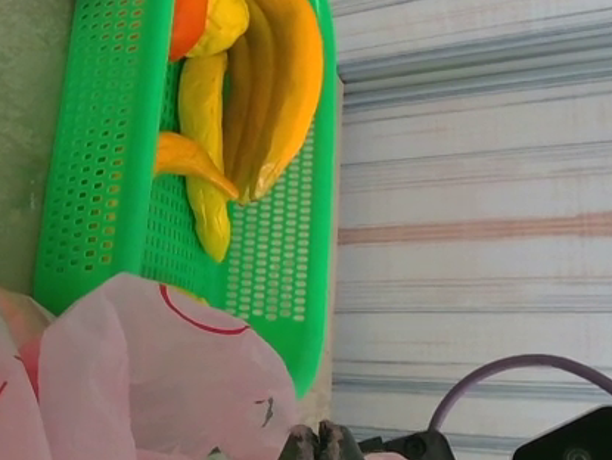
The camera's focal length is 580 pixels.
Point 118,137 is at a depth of 0.302 meters.
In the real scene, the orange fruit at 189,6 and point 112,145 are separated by 0.122 meters, point to point.
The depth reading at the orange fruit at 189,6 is 0.369 meters.
